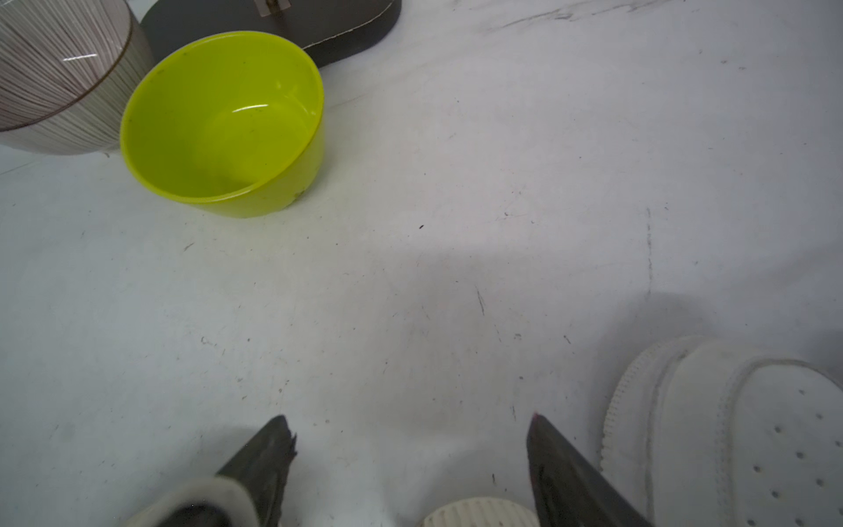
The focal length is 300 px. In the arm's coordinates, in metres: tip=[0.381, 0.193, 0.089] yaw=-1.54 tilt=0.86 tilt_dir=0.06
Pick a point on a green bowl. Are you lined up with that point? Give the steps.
Green bowl: pixel (255, 205)
Going straight down, the gripper lands at: (416, 417)
Offset right in the picture ≈ -0.090 m
Offset up in the picture ≈ 0.102 m
Picture right, in the arm's axes = (cos(yaw), sin(yaw)) = (cos(-1.54), sin(-1.54)) = (0.031, -1.000)
Picture up, in the arm's axes = (-sin(yaw), cos(yaw)) = (1.000, 0.031)
Move = offset right × picture right + offset up × picture up = -0.090 × (0.031, -1.000) + 0.102 × (1.000, 0.031) = (0.099, 0.093) m
Target = tip + move = (0.381, 0.193) + (0.099, 0.093) = (0.480, 0.286) m
Length of the move = √(0.099² + 0.093²) = 0.136 m
Lined up (within 0.02 m)? 0.136 ≥ 0.02, so no
